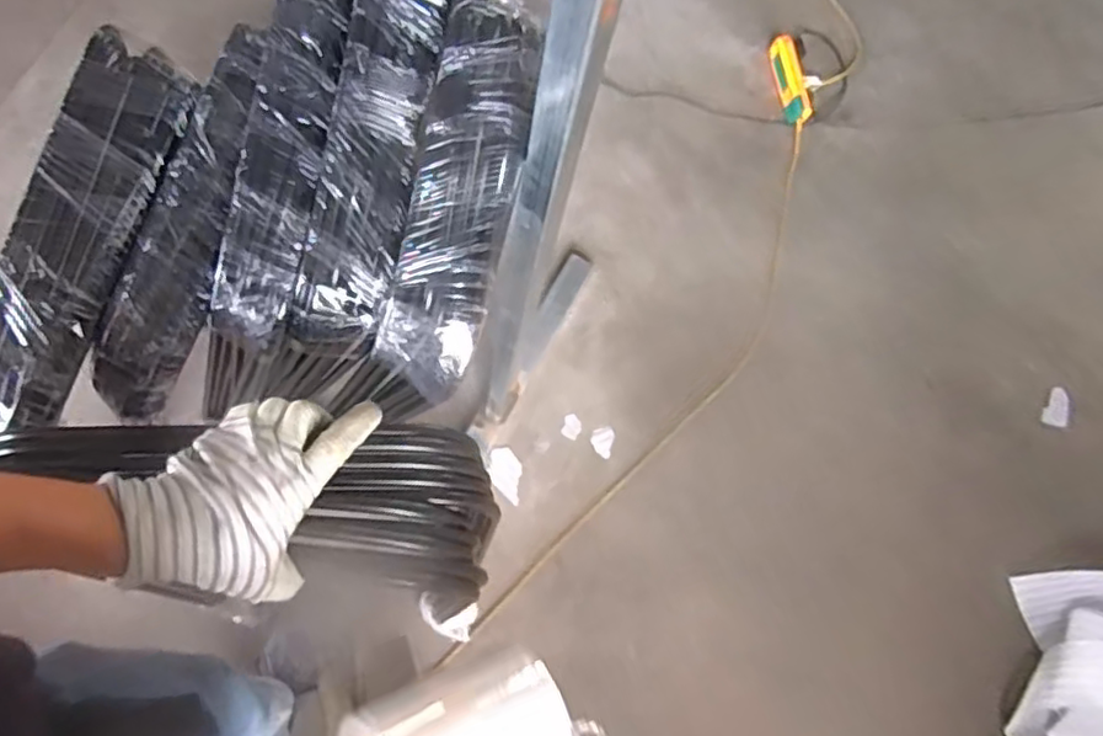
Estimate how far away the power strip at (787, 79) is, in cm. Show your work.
Endpoints: (782, 32), (802, 124)
True span ≈ 19.4 cm
Span in pixels = sqrt((802 - 782)^2 + (124 - 32)^2) = 94 px
Focal length ≈ 760 px
Depth = focal length * true span / span in pixels = 760 * 19.4 / 94 = 156.9 cm
